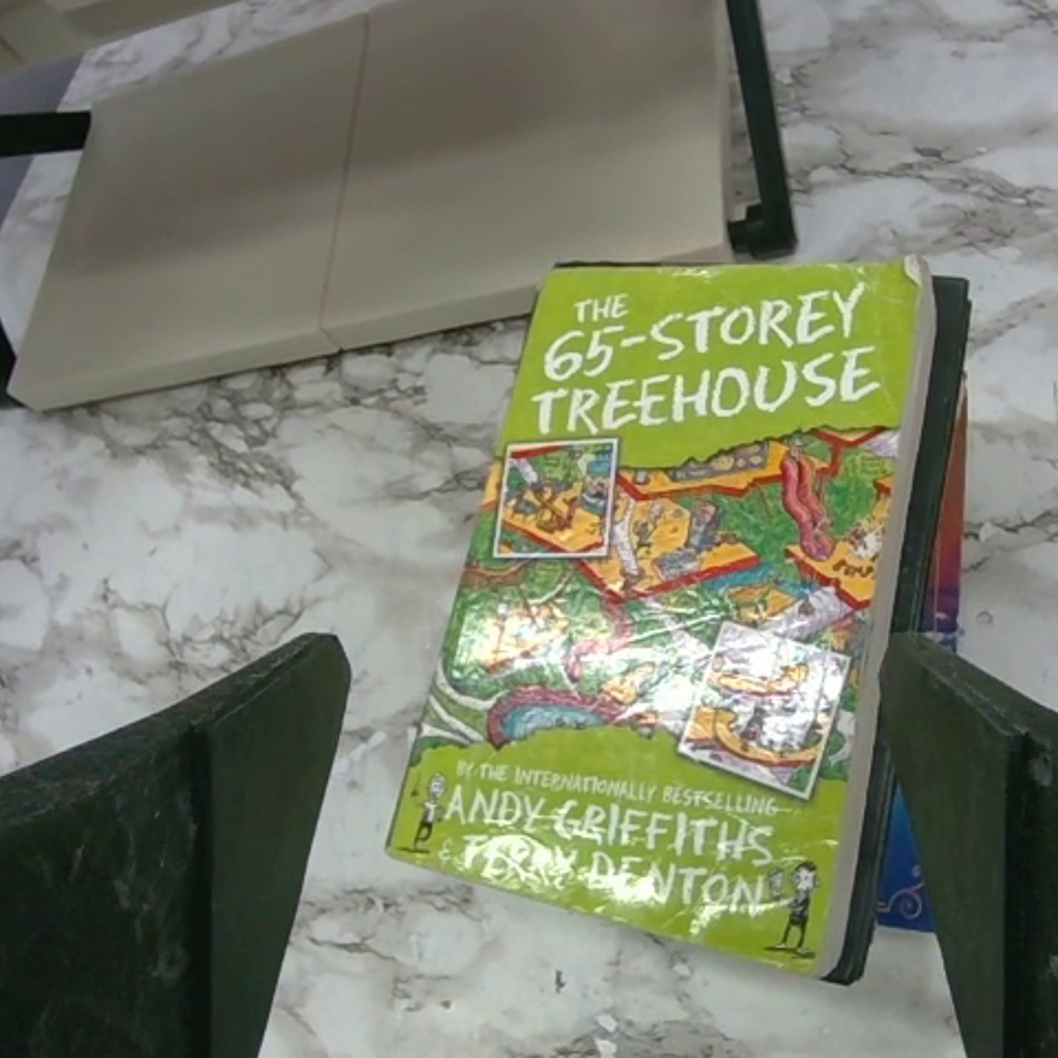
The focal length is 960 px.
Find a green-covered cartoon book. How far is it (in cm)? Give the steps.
Pixel: (640, 772)
Opposite edges: (608, 916), (779, 266)
Apparent size = sqrt((779 - 608)^2 + (916 - 266)^2) = 672 px
Real size: about 19.5 cm
Distance = focal length * real size / apparent size = 960 * 19.5 / 672 = 27.9 cm
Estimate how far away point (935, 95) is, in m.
0.481
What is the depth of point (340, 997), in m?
0.425
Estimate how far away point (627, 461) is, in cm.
29.2
